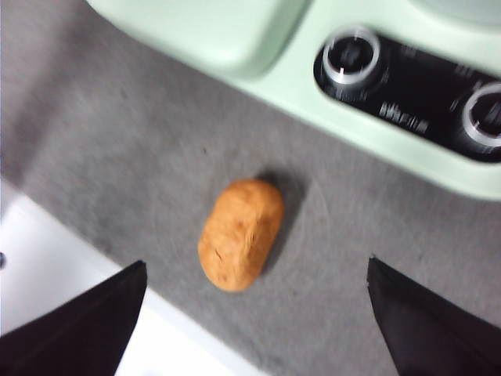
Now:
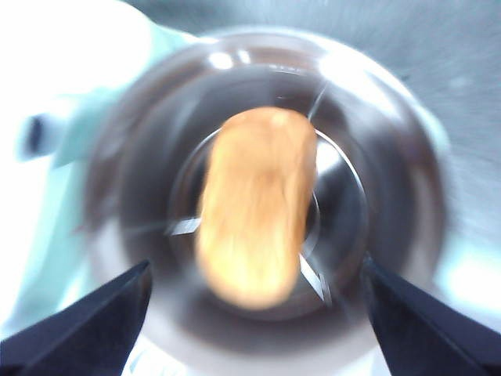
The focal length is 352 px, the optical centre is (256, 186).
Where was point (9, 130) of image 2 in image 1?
out of view
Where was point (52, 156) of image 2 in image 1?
out of view
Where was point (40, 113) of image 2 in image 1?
out of view
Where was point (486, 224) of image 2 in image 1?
out of view
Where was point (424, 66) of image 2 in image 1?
out of view
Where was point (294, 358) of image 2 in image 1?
out of view
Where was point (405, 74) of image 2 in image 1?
out of view
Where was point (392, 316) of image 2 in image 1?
on the gripper
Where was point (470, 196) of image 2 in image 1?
out of view
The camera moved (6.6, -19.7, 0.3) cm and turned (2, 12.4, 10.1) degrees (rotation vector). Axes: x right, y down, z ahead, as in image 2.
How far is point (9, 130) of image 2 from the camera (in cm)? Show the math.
Match in image 1: out of view, so can't triangulate
Estimated depth ≈ 16.6 cm
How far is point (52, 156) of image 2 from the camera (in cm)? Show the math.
Match in image 1: out of view, so can't triangulate
Estimated depth ≈ 16.8 cm
